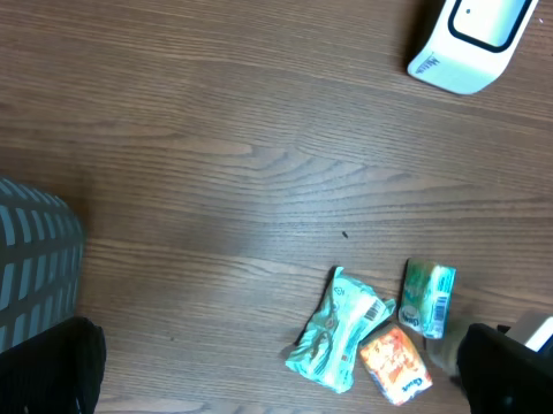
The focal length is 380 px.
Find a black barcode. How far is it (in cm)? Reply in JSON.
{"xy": [441, 303], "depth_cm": 38.6}
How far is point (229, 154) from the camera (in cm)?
40.9
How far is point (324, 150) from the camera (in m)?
0.42
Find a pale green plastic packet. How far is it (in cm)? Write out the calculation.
Location: (351, 312)
Endpoints: (314, 379), (367, 285)
Size in the image = sqrt((367 - 314)**2 + (379 - 285)**2) = 108 px
Physical size ~ 11.2 cm
Distance from the camera = focal length * physical size / size in the image = 380 * 11.2 / 108 = 39.4 cm
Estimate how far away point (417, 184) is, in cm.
43.7
